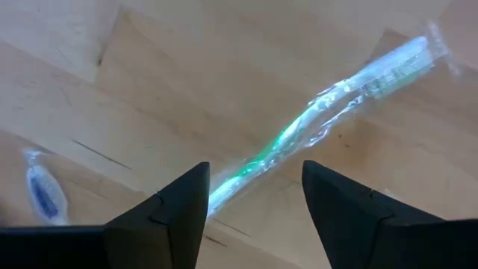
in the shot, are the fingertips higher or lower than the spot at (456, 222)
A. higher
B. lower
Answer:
A
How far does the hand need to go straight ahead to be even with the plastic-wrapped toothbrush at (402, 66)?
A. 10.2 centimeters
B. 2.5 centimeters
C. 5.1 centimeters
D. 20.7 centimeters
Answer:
B
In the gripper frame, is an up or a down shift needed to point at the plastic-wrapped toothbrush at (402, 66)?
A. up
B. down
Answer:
A
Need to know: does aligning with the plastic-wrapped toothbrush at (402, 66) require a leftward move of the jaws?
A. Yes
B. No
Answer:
B
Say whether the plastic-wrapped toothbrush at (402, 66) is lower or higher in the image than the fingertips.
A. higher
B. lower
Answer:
A
